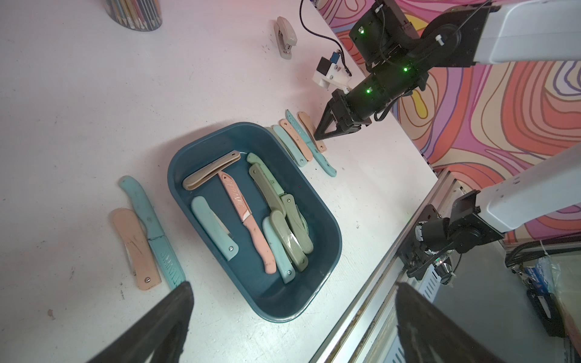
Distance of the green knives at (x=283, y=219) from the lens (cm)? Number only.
31.8

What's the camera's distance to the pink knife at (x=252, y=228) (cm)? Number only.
30.2

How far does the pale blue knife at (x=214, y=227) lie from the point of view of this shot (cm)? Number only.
27.9

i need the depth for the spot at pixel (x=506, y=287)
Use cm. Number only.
52.8

